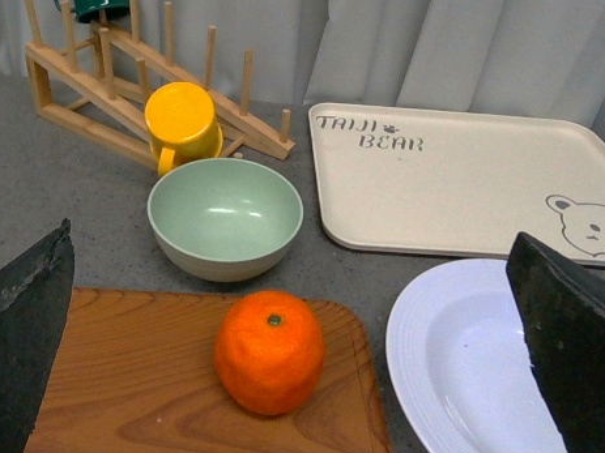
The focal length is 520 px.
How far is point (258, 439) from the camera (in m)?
0.340
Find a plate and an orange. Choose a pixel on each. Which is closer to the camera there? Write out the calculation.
Plate: at (461, 367), depth ≈ 39.6 cm
Orange: at (268, 350), depth ≈ 32.1 cm
Compare the depths: 32.1 < 39.6
Closer to the camera: orange
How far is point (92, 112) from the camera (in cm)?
68.4
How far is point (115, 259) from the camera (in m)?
0.481
